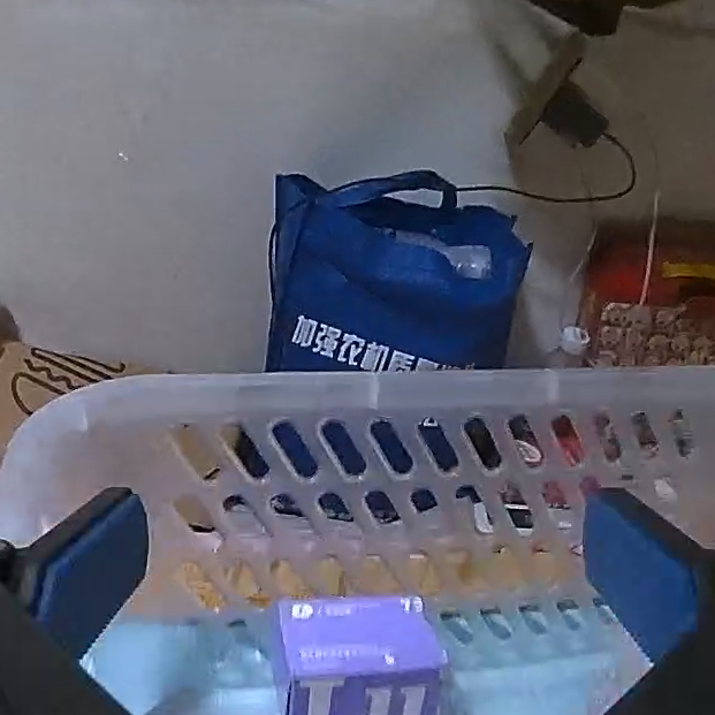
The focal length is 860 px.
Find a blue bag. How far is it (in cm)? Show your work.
Position in the image: (388, 286)
Edge pixels: (269, 271), (526, 271)
Size in the image = 526 - 269 = 257 px
Physical size ≈ 26.4 cm
Depth = focal length * physical size / size in the image = 860 * 26.4 / 257 = 88.3 cm
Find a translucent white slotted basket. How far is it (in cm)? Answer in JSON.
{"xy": [423, 407], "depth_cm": 28.0}
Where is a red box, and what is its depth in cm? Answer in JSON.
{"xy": [687, 297], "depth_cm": 97.2}
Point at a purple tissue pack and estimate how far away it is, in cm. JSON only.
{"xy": [359, 666], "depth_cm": 26.2}
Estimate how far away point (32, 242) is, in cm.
93.1
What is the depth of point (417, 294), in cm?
82.9
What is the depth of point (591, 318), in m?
0.988
